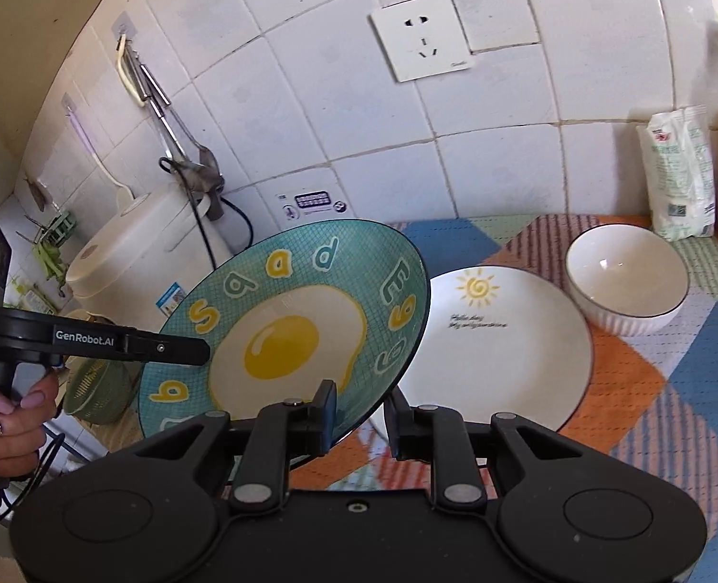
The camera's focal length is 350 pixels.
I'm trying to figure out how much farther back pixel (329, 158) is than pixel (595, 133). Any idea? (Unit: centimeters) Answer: 16.0 cm
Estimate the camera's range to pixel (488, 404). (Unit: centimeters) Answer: 26.5 cm
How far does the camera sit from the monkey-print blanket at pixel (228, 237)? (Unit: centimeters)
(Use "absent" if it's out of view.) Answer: absent
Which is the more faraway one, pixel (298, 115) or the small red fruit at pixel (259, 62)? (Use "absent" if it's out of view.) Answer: absent
